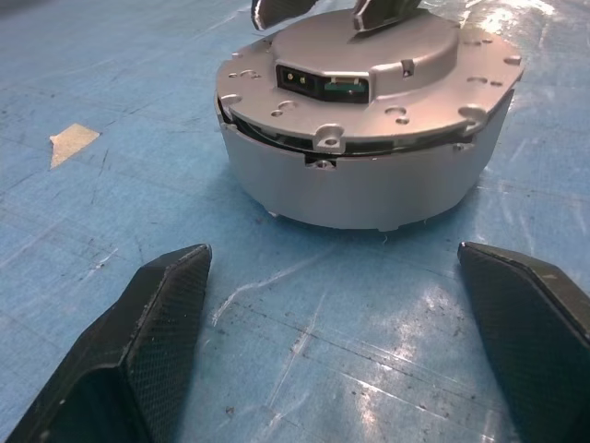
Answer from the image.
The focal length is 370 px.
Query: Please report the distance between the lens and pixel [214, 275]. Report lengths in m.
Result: 0.111
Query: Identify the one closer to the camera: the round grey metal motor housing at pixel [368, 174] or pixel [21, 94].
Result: round grey metal motor housing at pixel [368, 174]
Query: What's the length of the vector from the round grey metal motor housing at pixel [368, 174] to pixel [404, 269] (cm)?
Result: 3.4
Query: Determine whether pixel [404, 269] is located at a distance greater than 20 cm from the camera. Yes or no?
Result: No.
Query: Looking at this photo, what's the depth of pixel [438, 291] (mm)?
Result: 100
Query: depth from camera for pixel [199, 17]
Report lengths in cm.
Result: 30.1
